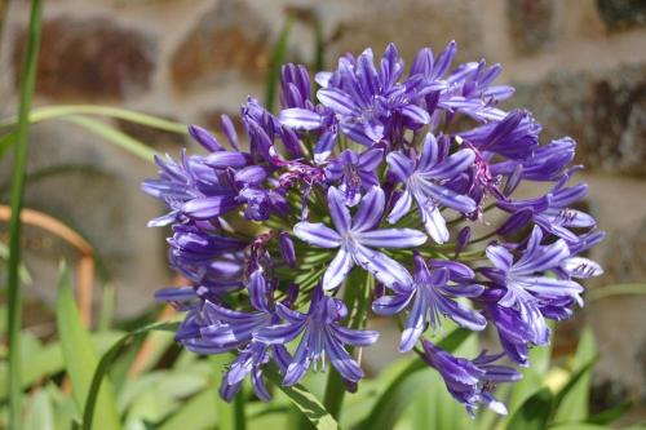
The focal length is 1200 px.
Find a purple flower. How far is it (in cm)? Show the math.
Location: (363, 100)
Endpoints: (282, 112), (412, 93)
Apparent span = sqrt((412 - 282)**2 + (112 - 93)**2) = 131 px
True span ~ 4.9 cm
Depth = focal length * true span / apparent span = 1200 * 4.9 / 131 = 44.9 cm
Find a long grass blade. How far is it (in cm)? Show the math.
Location: (405, 385)
Endpoints: (364, 428), (460, 328)
Apparent span = sqrt((460 - 364)**2 + (428 - 328)**2) = 139 px
True span ~ 6.5 cm
Depth = focal length * true span / apparent span = 1200 * 6.5 / 139 = 56.1 cm
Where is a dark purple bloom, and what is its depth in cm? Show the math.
Location: (349, 224)
Endpoints: (151, 224), (589, 216)
Apparent span = sqrt((589 - 151)**2 + (224 - 216)**2) = 438 px
True span ~ 16.3 cm
Depth = focal length * true span / apparent span = 1200 * 16.3 / 438 = 44.7 cm
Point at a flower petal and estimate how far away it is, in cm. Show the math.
Location: (392, 238)
Endpoints: (355, 238), (427, 238)
Apparent span = 427 - 355 = 72 px
True span ~ 2.5 cm
Depth = focal length * true span / apparent span = 1200 * 2.5 / 72 = 41.7 cm
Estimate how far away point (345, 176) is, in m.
0.43
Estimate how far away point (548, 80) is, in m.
0.81
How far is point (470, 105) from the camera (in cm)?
45.1
